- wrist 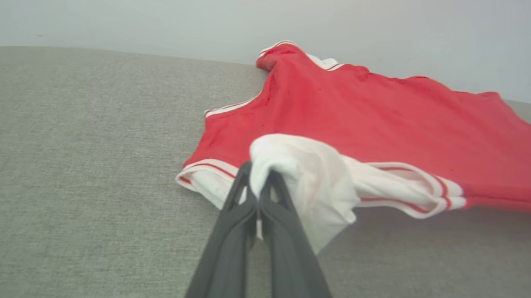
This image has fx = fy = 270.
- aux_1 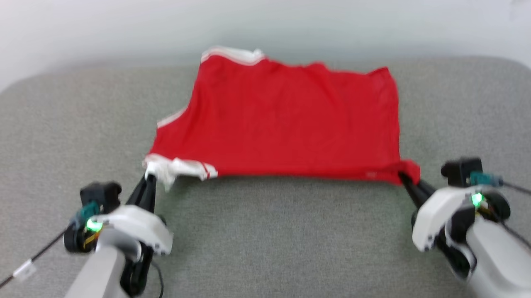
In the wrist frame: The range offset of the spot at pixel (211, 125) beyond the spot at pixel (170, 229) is 3.0 in.
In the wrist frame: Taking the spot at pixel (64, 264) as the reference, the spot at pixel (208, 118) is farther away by 4.3 in.
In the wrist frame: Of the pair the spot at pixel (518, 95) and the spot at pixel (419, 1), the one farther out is the spot at pixel (518, 95).
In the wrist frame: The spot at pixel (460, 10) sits 20.0 in from the camera.
